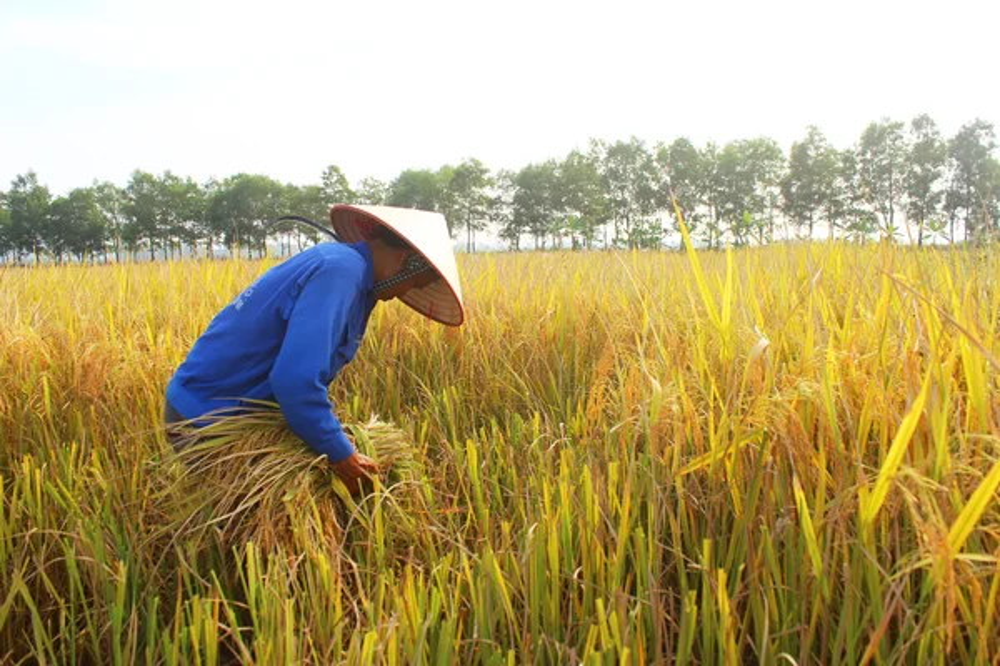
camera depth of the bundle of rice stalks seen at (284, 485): 68 in.
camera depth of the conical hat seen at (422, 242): 73 in.
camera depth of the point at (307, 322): 66 in.
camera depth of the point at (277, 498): 67 in.
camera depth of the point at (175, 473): 72 in.
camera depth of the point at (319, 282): 68 in.
